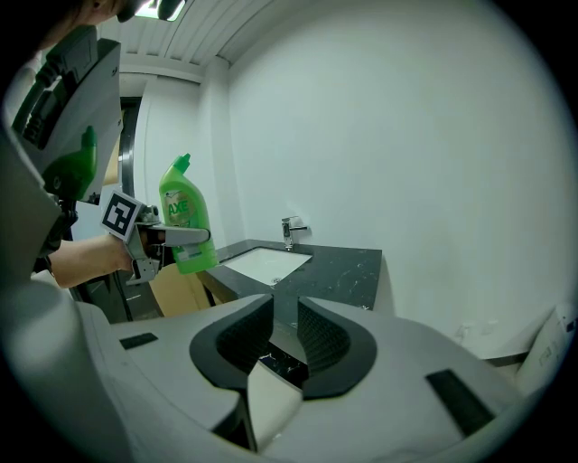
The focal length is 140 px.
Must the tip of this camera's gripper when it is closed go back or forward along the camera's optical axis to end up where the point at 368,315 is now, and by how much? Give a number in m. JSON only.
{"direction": "back", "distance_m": 0.039}

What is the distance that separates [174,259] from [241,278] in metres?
0.30

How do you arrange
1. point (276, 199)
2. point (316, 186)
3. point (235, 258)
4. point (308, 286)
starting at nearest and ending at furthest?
point (308, 286), point (316, 186), point (235, 258), point (276, 199)

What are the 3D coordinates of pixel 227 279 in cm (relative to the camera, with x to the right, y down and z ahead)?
(-23.5, 19.3, 48.5)

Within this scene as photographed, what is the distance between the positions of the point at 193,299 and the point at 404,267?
155.7 centimetres

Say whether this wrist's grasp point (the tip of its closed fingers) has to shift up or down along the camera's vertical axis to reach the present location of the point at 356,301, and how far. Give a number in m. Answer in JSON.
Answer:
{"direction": "down", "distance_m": 0.121}

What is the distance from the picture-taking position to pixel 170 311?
843mm

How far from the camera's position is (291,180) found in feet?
2.50

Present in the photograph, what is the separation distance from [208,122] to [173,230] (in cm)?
123.6

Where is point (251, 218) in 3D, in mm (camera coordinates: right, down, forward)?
(-287, -91, 1053)

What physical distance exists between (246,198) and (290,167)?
46.5 centimetres

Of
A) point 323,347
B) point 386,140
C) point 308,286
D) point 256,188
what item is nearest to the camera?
point 323,347

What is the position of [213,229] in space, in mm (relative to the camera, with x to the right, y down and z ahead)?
(-640, -6, 1091)

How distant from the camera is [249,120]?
84.0 centimetres

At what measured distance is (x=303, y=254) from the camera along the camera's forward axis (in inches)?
26.13

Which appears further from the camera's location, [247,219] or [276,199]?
[247,219]

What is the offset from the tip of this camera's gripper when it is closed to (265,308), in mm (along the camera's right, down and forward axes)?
(-10, 4, -17)

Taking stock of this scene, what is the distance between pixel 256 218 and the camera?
1016 mm

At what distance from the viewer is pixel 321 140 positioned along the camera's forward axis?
60.1cm

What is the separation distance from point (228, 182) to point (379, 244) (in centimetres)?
111.4

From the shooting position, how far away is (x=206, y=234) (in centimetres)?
22.4

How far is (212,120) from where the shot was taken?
86.3 centimetres

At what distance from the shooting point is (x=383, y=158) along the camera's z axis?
461 mm

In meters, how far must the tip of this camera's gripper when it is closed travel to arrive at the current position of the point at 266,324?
0.03

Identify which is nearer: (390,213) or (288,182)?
(390,213)

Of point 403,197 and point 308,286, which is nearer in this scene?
point 308,286

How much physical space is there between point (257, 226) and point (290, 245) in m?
0.35
